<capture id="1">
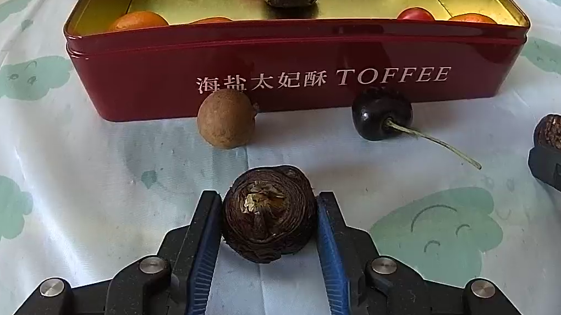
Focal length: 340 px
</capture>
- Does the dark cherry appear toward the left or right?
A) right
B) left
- A
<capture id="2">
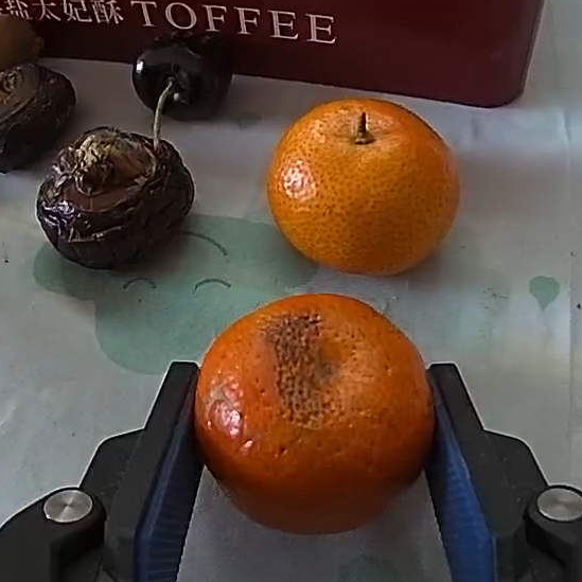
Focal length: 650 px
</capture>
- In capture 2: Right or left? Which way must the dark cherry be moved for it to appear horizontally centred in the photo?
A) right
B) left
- A
